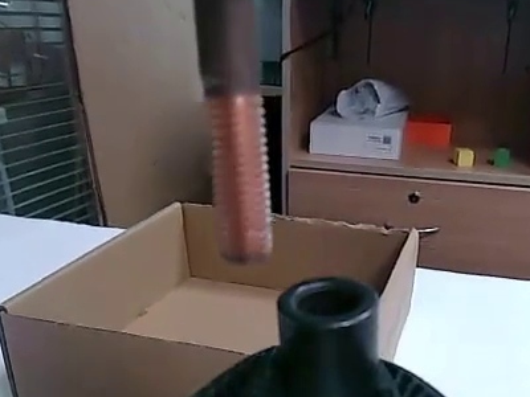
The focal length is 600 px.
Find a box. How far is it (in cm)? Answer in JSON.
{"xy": [66, 344], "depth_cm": 24.0}
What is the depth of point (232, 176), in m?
0.10
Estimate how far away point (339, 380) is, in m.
0.12
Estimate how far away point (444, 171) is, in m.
1.18
